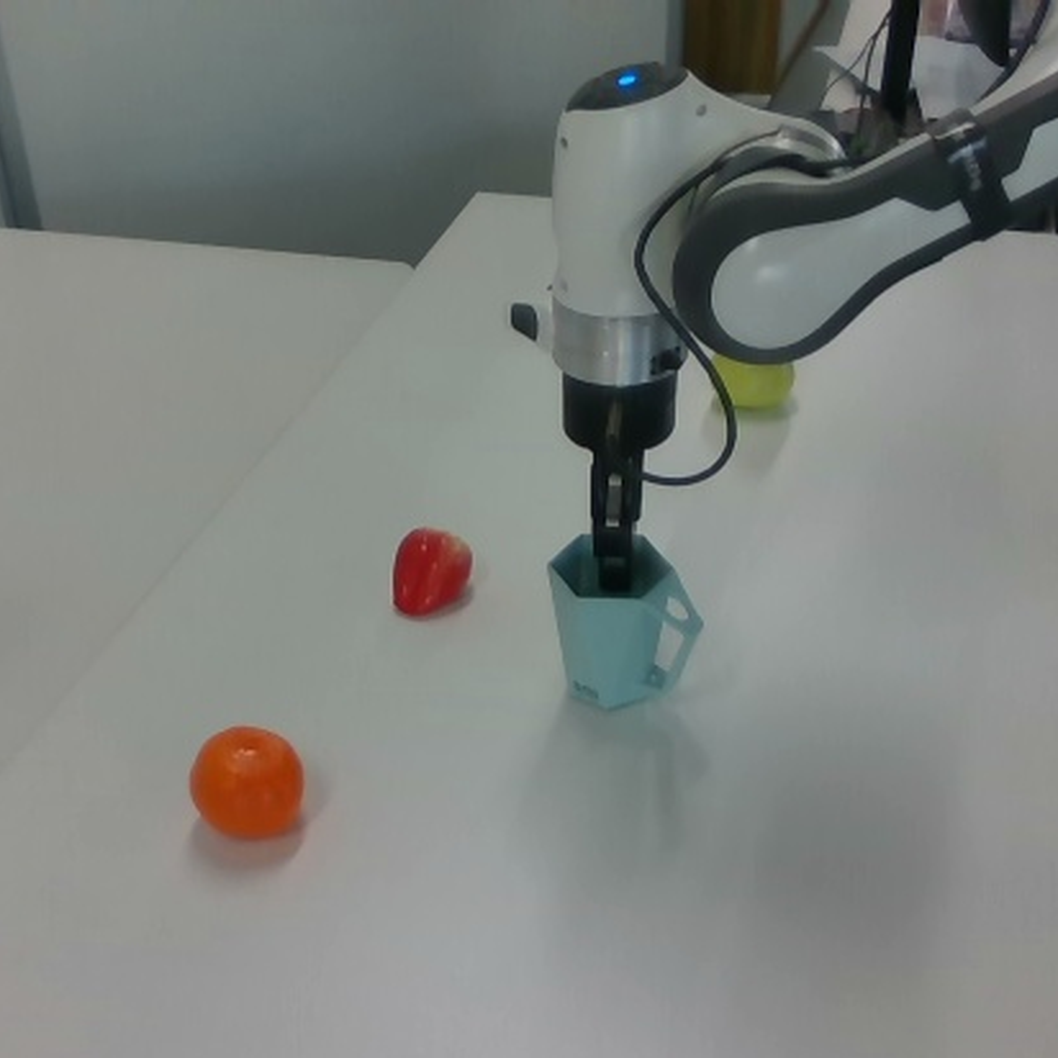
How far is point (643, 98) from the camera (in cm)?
88.7
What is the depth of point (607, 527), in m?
1.022
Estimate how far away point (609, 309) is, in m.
0.952
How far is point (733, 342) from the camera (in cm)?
86.4
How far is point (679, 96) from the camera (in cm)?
89.0
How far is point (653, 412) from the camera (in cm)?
100.3
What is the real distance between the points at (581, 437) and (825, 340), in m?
0.199
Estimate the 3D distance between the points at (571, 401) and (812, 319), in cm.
20.7
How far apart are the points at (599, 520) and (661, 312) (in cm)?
14.3
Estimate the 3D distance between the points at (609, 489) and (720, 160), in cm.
22.2
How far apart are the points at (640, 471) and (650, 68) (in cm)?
25.9
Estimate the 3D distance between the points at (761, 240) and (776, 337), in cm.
5.5
